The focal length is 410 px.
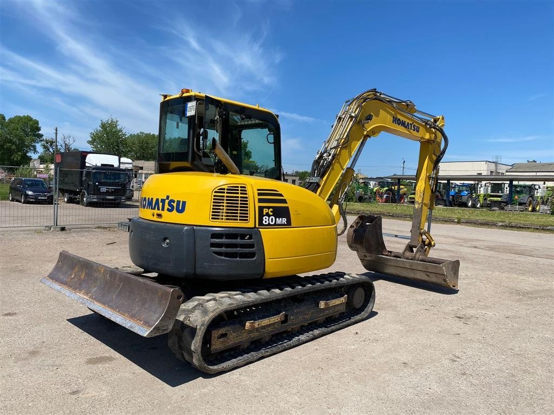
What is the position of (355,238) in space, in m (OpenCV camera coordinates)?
(1.53, 0.61, 7.99)

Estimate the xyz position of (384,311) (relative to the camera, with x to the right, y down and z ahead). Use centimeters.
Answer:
(161, 156, 611)

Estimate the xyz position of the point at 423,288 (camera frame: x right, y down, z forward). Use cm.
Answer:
(275, 152, 766)

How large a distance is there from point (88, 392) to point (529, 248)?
44.8 feet

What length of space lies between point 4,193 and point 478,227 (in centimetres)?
2918

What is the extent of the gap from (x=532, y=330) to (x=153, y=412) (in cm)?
490

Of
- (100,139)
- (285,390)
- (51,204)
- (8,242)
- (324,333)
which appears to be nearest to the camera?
(285,390)

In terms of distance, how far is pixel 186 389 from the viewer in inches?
144

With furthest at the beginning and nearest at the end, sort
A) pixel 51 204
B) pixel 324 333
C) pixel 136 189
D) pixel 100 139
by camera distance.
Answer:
1. pixel 100 139
2. pixel 136 189
3. pixel 51 204
4. pixel 324 333

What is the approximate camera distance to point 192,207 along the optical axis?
410cm

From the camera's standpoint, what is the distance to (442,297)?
23.1 feet

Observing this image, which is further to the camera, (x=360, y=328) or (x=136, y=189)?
(x=136, y=189)

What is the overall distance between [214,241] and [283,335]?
148 cm

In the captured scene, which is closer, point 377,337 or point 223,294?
point 223,294

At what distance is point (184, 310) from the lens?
3883mm

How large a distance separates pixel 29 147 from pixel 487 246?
7702 centimetres

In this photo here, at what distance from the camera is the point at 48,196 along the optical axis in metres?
22.8

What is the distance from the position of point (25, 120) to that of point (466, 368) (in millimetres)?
82947

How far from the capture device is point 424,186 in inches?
314

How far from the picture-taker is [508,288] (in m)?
7.75

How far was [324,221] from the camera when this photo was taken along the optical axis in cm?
498

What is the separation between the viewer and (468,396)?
3654mm

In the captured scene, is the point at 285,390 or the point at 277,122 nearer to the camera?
the point at 285,390
